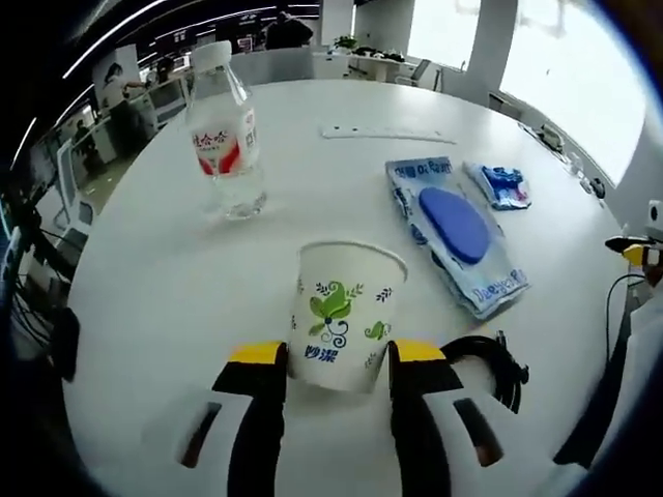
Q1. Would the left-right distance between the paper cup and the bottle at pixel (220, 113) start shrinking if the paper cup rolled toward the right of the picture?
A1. No

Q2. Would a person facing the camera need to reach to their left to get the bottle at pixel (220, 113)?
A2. No

